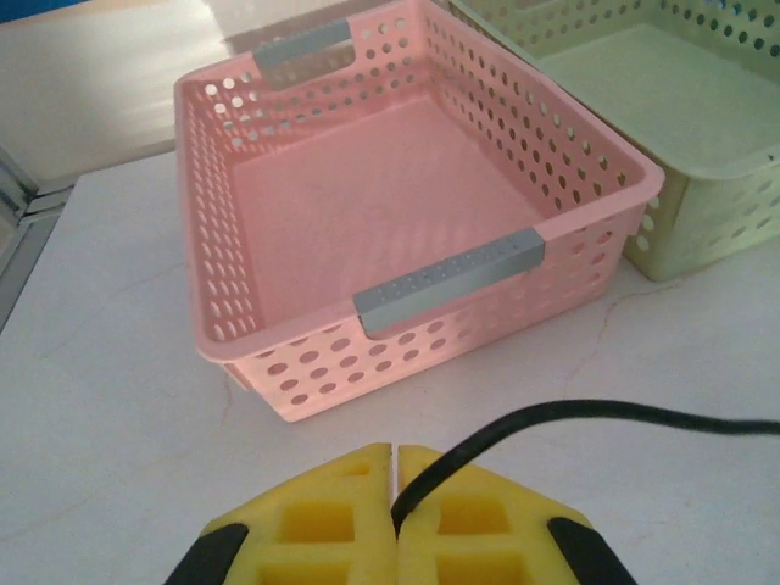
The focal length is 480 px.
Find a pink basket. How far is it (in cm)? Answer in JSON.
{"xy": [402, 200], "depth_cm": 34.7}
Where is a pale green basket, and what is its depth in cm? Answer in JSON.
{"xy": [680, 73], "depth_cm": 38.3}
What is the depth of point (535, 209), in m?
0.31
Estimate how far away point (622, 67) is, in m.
0.41
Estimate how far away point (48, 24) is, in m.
0.41
